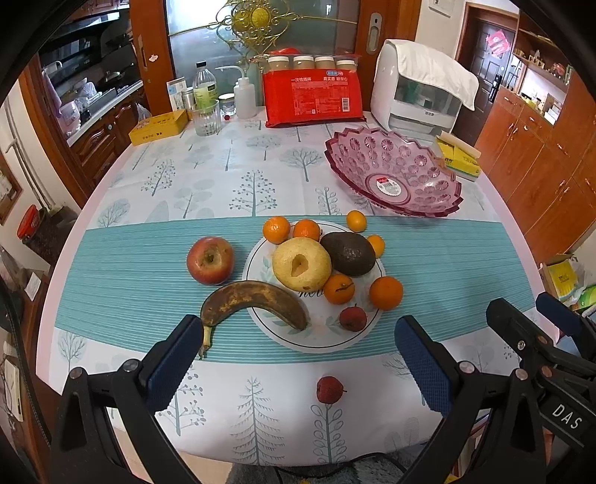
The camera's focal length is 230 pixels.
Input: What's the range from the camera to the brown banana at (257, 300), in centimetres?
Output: 27.0
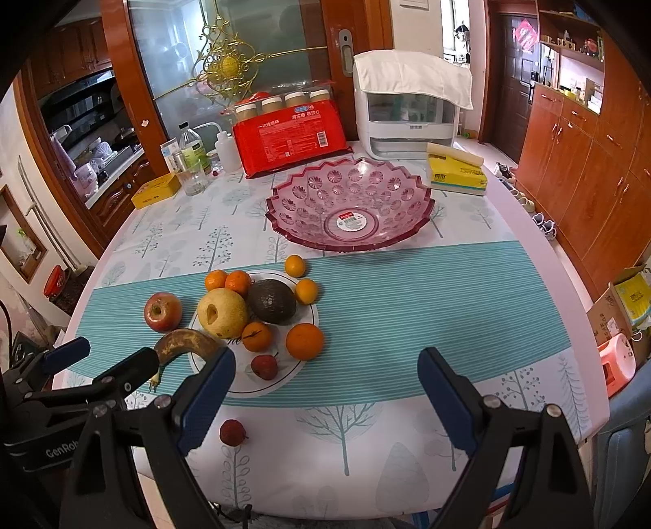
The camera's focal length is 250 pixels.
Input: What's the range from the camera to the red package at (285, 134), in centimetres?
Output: 55.2
